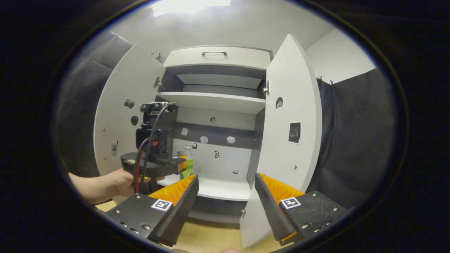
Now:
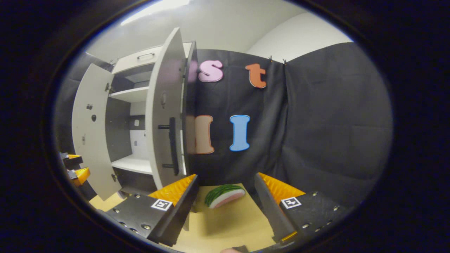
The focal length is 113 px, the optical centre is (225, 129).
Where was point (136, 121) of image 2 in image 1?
[184, 129]
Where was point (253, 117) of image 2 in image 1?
hidden
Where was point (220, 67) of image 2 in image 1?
hidden
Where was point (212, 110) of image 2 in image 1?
hidden
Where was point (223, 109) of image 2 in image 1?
hidden
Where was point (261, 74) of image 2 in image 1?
hidden
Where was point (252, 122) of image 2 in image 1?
hidden
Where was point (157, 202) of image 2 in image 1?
on the gripper
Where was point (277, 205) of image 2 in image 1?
on the gripper
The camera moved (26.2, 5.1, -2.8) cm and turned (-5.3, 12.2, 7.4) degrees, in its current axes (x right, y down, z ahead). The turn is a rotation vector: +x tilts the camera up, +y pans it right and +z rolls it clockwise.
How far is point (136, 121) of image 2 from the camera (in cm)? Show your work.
Match in image 1: (184, 129)
Lens distortion: too large to triangulate
Depth by eye ≈ 62.0 cm
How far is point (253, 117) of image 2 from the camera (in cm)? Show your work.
Match in image 1: hidden, so can't triangulate
Depth by eye ≈ 91.6 cm
